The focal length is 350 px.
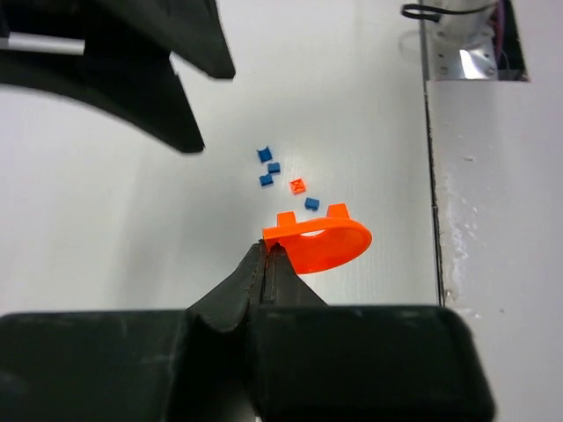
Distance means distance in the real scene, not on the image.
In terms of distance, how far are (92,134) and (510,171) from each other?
1.813 ft

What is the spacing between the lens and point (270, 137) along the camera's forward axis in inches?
18.11

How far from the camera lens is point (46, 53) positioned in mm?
188

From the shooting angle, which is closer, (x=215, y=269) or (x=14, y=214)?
(x=215, y=269)

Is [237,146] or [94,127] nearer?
[237,146]

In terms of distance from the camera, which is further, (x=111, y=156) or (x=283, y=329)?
(x=111, y=156)

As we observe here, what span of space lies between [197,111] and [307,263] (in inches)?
15.19

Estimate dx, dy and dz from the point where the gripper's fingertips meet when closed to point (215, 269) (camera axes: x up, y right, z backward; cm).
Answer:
(-4.9, -7.4, -25.2)

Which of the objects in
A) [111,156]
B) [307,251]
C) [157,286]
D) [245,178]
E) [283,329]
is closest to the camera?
[283,329]

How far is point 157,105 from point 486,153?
38.8 cm

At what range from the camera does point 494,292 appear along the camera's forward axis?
1.183 feet

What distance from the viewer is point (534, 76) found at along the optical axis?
0.454 meters

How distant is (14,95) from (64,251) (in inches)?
11.39

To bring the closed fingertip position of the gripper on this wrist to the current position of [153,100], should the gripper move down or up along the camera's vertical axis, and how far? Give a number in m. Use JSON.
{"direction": "up", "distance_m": 0.083}

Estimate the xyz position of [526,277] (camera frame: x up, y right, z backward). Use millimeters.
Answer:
(-70, 257, -363)

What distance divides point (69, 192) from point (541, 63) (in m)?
0.656

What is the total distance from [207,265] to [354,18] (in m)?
0.429

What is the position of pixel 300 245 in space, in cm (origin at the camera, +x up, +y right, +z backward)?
(-1.6, 0.7, -15.7)

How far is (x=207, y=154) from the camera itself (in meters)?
0.459

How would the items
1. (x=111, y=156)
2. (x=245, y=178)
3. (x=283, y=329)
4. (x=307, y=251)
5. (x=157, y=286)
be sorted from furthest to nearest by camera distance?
(x=111, y=156)
(x=245, y=178)
(x=157, y=286)
(x=307, y=251)
(x=283, y=329)

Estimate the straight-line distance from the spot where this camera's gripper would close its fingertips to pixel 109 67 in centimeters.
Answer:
14.9

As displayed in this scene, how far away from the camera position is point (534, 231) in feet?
1.245

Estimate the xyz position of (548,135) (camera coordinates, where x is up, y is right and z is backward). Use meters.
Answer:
(0.093, 0.324, -0.420)

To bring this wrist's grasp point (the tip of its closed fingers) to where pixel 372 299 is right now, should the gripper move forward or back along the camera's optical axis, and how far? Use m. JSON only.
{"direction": "forward", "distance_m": 0.225}

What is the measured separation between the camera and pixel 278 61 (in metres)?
0.508

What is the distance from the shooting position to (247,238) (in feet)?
1.350

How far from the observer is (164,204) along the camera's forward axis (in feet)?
1.436
